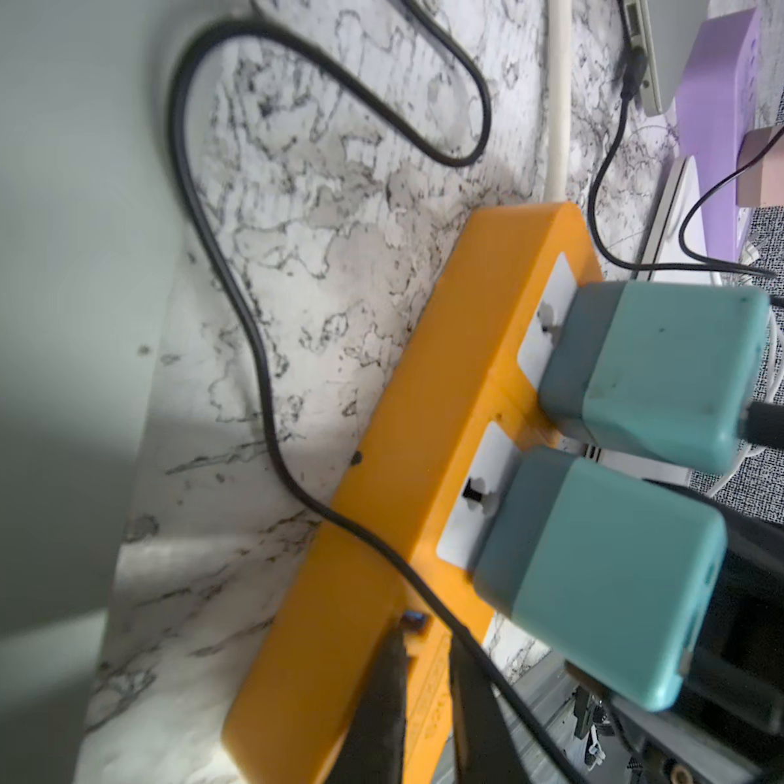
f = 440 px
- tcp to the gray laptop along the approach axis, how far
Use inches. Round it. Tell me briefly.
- Estimated 7 in.
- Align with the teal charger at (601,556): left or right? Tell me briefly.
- Looks like right.
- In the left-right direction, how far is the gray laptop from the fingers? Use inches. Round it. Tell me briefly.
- 4 in to the right, roughly.
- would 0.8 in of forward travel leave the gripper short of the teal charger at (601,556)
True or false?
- false
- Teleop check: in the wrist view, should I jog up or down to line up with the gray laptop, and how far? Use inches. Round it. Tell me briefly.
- Target offset 5 in up.
